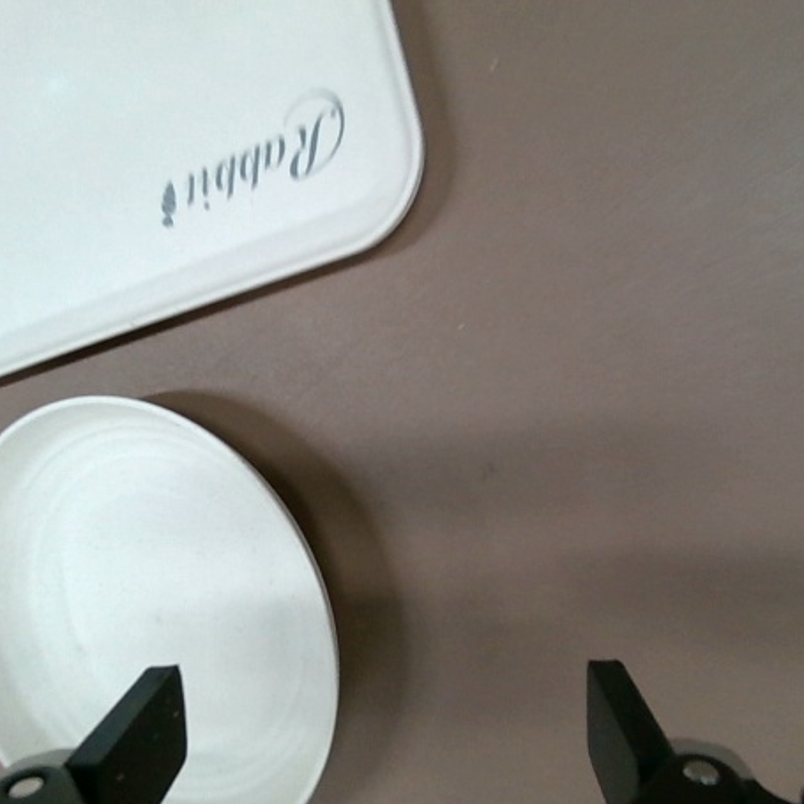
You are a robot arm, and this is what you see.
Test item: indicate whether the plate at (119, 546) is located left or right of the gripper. Left.
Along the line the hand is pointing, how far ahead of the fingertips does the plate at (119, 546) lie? Around 0.134 m.
